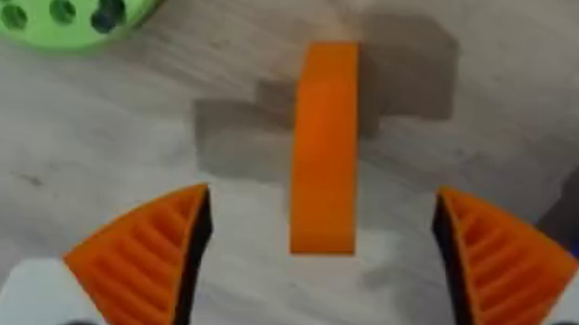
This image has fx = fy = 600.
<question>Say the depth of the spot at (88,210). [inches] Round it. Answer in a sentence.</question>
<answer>The depth of the spot at (88,210) is 11 inches.</answer>
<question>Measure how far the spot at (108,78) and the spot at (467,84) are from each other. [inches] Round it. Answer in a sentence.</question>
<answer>A straight line from the spot at (108,78) to the spot at (467,84) would be 6 inches long.</answer>
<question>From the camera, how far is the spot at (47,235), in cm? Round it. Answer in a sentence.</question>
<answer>From the viewpoint of this photo, the spot at (47,235) is 30 centimeters away.</answer>
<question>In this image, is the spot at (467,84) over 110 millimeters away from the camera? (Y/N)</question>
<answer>Y.</answer>
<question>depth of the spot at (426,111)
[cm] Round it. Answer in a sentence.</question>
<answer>The spot at (426,111) appears at a camera distance of 25 centimeters.</answer>
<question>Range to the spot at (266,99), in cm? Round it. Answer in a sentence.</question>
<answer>Along the camera's viewing axis, the spot at (266,99) is 26 centimeters out.</answer>
